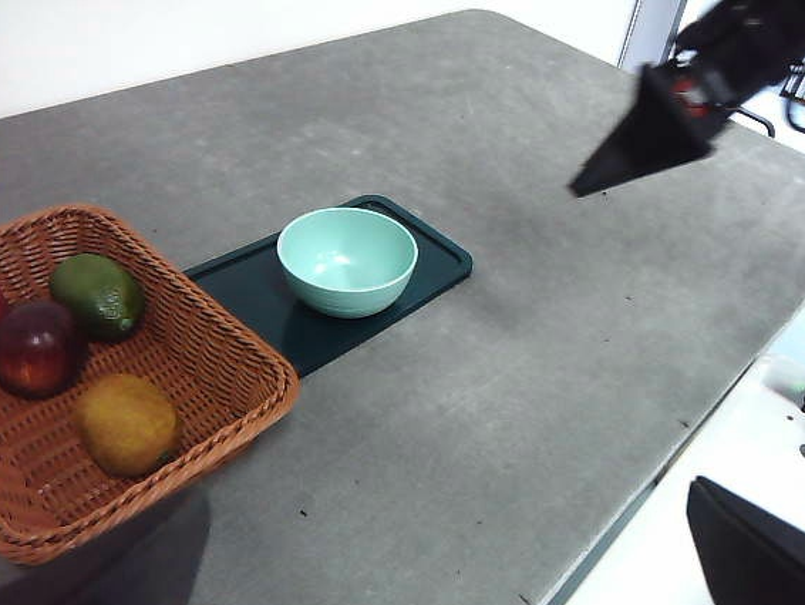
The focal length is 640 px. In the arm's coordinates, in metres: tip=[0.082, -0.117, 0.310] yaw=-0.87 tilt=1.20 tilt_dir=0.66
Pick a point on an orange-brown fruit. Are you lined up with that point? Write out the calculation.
Orange-brown fruit: pixel (124, 422)
Where the gripper would land if it went straight down: below the picture
Offset right in the picture ≈ -0.189 m
Offset up in the picture ≈ 0.201 m
Picture right, in the arm's axes = (cos(yaw), sin(yaw)) = (cos(-0.87), sin(-0.87)) = (0.645, -0.764)
Picture up, in the arm's axes = (-sin(yaw), cos(yaw)) = (0.764, 0.645)
Move = offset right · picture right + offset up · picture up = -0.189 · (0.645, -0.764) + 0.201 · (0.764, 0.645) = (0.032, 0.274) m
Goal = tip + move = (0.082, -0.117) + (0.032, 0.274) = (0.114, 0.157) m
Length of the move = √(0.032² + 0.274²) = 0.276 m
Lined up (within 0.02 m)? 0.276 ≥ 0.02, so no
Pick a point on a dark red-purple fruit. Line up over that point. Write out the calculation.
Dark red-purple fruit: pixel (34, 348)
Where the gripper would land if it went straight down: below the picture
Offset right in the picture ≈ -0.263 m
Offset up in the picture ≈ 0.252 m
Picture right, in the arm's axes = (cos(yaw), sin(yaw)) = (cos(-0.87), sin(-0.87)) = (0.645, -0.764)
Picture up, in the arm's axes = (-sin(yaw), cos(yaw)) = (0.764, 0.645)
Move = offset right · picture right + offset up · picture up = -0.263 · (0.645, -0.764) + 0.252 · (0.764, 0.645) = (0.023, 0.363) m
Goal = tip + move = (0.082, -0.117) + (0.023, 0.363) = (0.105, 0.246) m
Length of the move = √(0.023² + 0.363²) = 0.364 m
Lined up to begin with (within 0.02 m)? 0.364 ≥ 0.02, so no
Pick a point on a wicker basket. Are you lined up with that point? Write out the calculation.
Wicker basket: pixel (199, 356)
Where the gripper would land if it went straight down: below the picture
Offset right in the picture ≈ -0.170 m
Offset up in the picture ≈ 0.287 m
Picture right, in the arm's axes = (cos(yaw), sin(yaw)) = (cos(-0.87), sin(-0.87)) = (0.645, -0.764)
Picture up, in the arm's axes = (-sin(yaw), cos(yaw)) = (0.764, 0.645)
Move = offset right · picture right + offset up · picture up = -0.170 · (0.645, -0.764) + 0.287 · (0.764, 0.645) = (0.110, 0.315) m
Goal = tip + move = (0.082, -0.117) + (0.110, 0.315) = (0.192, 0.198) m
Length of the move = √(0.110² + 0.315²) = 0.334 m
Lined up (within 0.02 m)? 0.334 ≥ 0.02, so no
